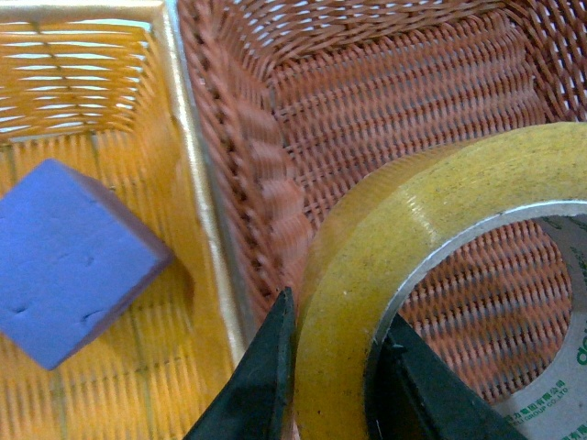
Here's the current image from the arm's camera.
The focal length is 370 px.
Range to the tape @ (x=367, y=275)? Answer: About 7.1cm.
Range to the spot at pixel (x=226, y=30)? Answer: About 16.8cm.
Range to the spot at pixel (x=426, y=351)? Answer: About 7.3cm.
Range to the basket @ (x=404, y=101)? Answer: About 21.7cm.
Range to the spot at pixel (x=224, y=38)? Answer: About 16.7cm.
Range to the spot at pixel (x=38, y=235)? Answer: About 14.0cm.
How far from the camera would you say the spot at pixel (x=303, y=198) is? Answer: About 20.5cm.
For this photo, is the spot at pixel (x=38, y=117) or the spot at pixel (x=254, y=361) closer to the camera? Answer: The spot at pixel (x=254, y=361).
